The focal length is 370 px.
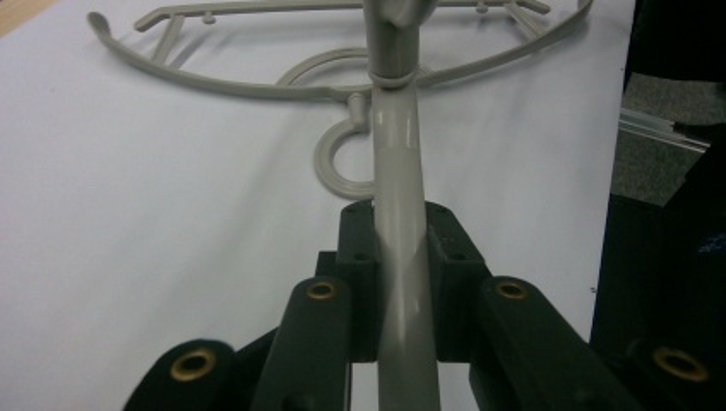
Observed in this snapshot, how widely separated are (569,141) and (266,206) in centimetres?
21.5

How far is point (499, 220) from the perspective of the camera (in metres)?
0.23

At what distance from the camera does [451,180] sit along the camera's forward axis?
24.5 cm

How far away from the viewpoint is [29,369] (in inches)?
7.25

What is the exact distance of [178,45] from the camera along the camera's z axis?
0.32 metres

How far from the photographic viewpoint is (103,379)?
181 mm

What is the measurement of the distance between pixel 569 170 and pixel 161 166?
27.6 cm

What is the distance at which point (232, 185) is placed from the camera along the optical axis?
242 millimetres

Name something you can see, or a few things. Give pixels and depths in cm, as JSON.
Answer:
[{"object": "bar", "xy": [398, 257], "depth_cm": 9.1}]

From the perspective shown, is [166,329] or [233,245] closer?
[166,329]

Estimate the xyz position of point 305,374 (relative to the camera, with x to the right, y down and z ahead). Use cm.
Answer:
(-0.8, 2.4, 5.2)

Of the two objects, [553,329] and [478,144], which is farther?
[478,144]

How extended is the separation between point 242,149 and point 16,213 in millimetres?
144

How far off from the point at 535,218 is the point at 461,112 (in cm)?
9.7

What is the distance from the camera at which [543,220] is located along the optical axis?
229mm

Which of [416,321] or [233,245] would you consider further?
[233,245]

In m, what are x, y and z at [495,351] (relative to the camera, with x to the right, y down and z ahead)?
(0.022, 0.025, 0.062)

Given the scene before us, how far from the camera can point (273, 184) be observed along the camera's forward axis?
0.24 meters
